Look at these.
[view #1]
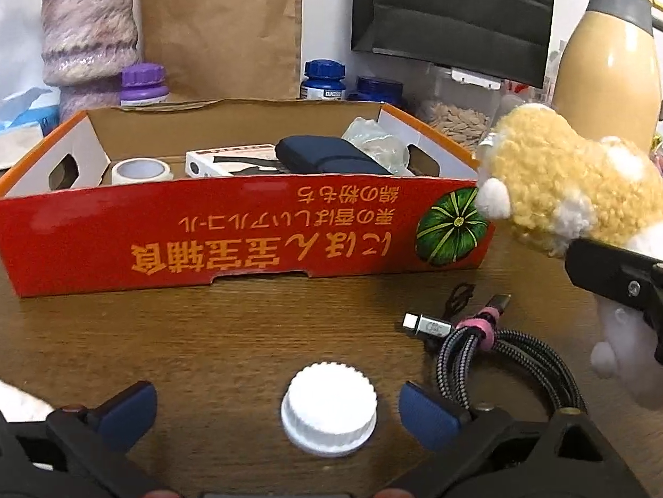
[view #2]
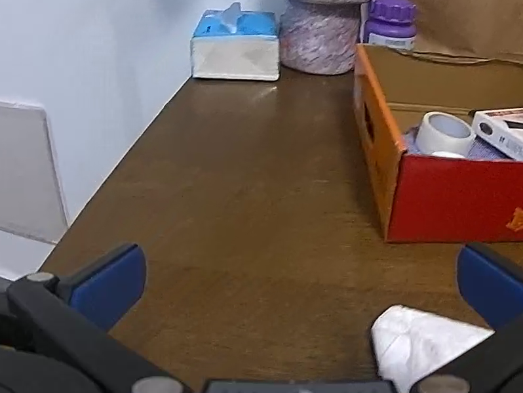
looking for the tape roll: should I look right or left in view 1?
Left.
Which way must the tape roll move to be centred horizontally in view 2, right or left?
Left.
